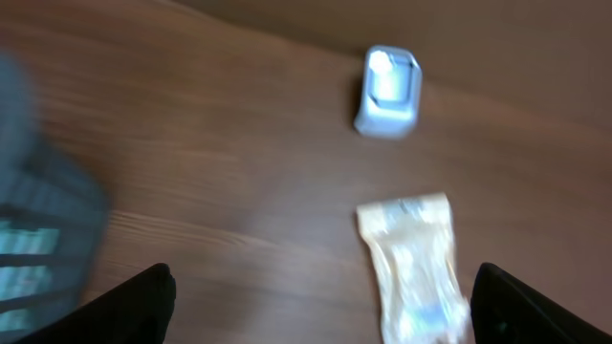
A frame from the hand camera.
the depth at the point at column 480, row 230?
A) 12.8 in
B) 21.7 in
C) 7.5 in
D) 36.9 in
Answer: B)
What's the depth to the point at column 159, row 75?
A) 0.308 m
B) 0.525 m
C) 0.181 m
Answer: B)
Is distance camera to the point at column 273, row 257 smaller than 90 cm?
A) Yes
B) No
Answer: A)
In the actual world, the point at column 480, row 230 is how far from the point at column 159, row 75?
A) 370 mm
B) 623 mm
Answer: B)
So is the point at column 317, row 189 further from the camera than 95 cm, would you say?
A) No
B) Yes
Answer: A)
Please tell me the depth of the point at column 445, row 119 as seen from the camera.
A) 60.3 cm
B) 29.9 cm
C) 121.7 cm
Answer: A)
